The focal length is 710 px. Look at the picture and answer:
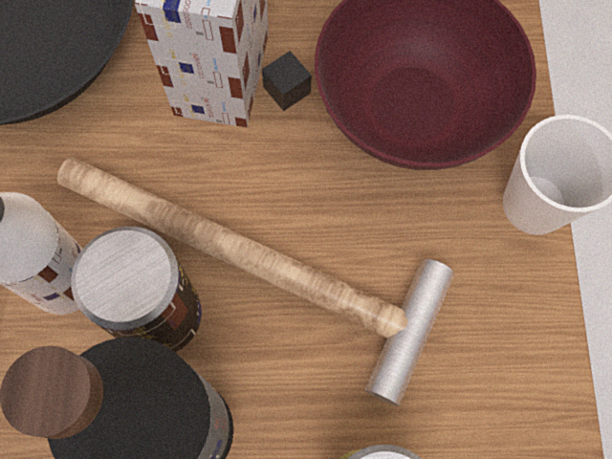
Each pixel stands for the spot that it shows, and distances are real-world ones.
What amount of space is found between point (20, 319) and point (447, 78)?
403 mm

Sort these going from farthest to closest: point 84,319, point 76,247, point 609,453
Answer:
point 609,453
point 84,319
point 76,247

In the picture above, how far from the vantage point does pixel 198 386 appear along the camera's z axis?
35.0 cm

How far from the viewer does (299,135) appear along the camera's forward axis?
600 millimetres

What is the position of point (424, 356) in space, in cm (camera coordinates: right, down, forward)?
(9.1, 9.7, 54.2)

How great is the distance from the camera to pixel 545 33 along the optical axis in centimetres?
148.1

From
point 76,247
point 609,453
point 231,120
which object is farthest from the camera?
point 609,453

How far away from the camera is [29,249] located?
1.418 ft

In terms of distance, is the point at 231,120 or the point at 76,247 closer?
the point at 76,247

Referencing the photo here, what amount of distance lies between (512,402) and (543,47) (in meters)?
0.314

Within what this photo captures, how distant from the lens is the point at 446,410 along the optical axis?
530mm

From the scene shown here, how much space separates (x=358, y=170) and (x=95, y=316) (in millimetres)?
258

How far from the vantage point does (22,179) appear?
1.916ft

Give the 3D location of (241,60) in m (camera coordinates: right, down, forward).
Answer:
(-0.047, -0.123, 0.516)

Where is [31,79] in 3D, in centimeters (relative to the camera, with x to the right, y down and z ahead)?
(-23.7, -12.9, 60.9)

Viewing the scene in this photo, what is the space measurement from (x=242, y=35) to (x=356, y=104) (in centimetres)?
13.5

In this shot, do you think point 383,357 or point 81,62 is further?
point 81,62

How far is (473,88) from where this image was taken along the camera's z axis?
604 mm

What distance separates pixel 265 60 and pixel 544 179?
259mm

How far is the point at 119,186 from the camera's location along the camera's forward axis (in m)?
0.556

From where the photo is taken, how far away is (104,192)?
0.555m

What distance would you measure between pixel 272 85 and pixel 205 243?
14.7 centimetres

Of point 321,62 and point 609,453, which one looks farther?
point 609,453
